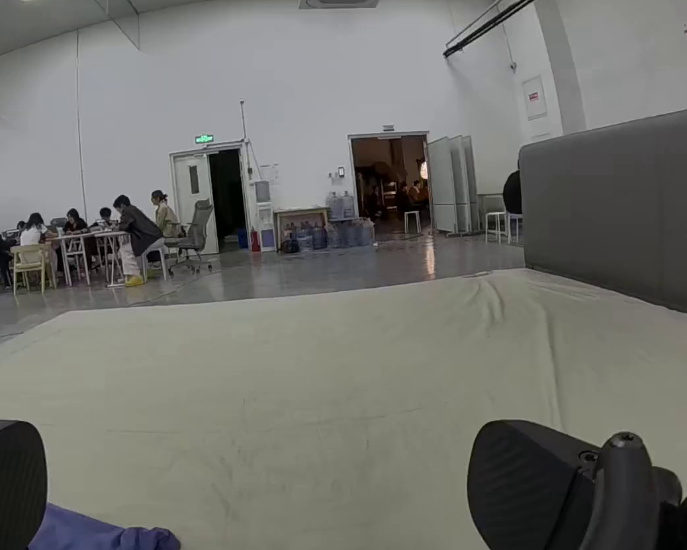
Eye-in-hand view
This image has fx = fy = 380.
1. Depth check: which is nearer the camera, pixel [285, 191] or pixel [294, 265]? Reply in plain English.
In the comparison between pixel [285, 191] and pixel [294, 265], the closer to the camera is pixel [294, 265].
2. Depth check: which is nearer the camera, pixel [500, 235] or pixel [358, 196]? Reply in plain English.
In the comparison between pixel [500, 235] and pixel [358, 196], the closer to the camera is pixel [500, 235].
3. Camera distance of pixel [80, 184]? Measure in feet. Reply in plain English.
The camera's distance to pixel [80, 184] comes out to 19.6 feet.
